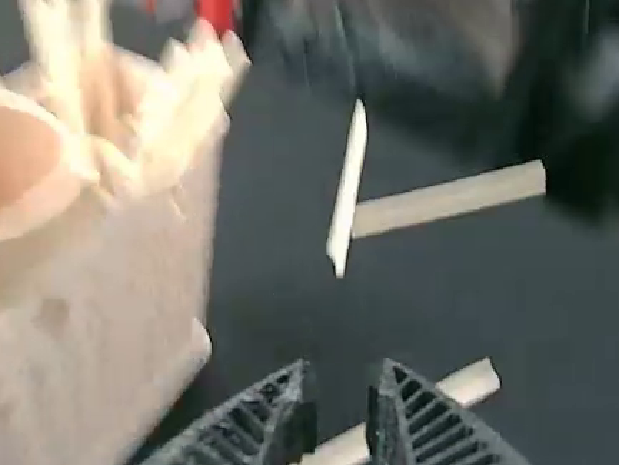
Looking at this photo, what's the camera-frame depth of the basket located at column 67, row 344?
8.8 in
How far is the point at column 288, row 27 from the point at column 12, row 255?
31.6 in
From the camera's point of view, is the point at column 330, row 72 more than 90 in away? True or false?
False
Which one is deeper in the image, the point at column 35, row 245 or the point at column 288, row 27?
The point at column 288, row 27
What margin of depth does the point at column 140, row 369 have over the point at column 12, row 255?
4.7 in
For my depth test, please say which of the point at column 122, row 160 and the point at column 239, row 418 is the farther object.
The point at column 122, row 160
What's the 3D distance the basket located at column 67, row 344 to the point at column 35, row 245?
2.1 in
